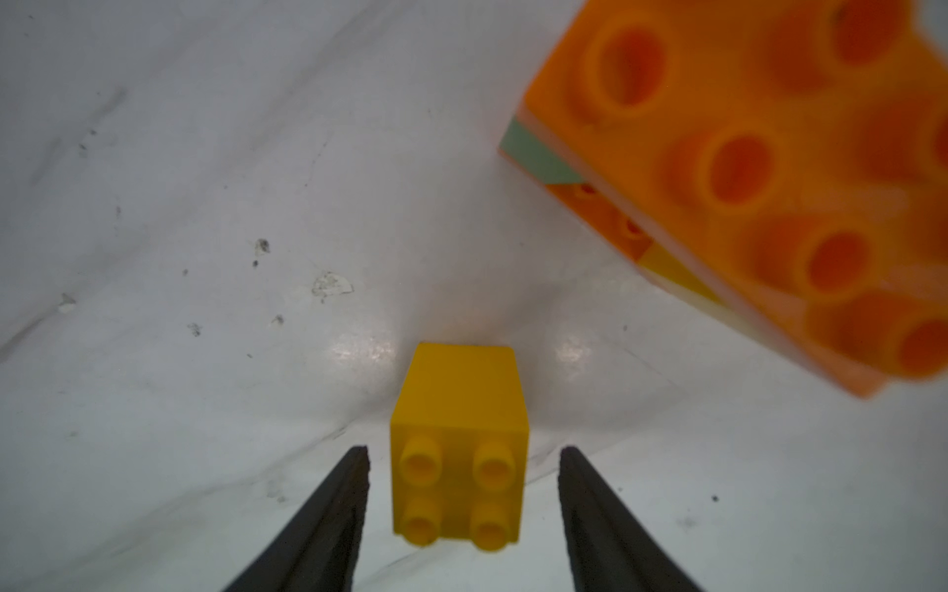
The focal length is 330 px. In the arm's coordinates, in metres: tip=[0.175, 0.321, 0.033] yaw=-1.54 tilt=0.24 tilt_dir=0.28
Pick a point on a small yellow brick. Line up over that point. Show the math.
Small yellow brick: at (459, 446)
Where the gripper would land: (465, 472)
Gap right in the picture ≈ 0.000 m
Gap up in the picture ≈ 0.022 m
Picture right, in the arm's axes = (cos(yaw), sin(yaw)) = (cos(-1.54), sin(-1.54)) = (0.031, -1.000)
Picture up, in the arm's axes = (-sin(yaw), cos(yaw)) = (1.000, 0.031)
Move = gap right × picture right + gap up × picture up = 0.000 × (0.031, -1.000) + 0.022 × (1.000, 0.031) = (0.022, 0.001) m
Target = tip + move = (0.175, 0.321) + (0.022, 0.001) = (0.197, 0.322) m
Distance to move = √(0.022² + 0.001²) = 0.022 m
Lined up to begin with (within 0.02 m)? 0.022 ≥ 0.02, so no
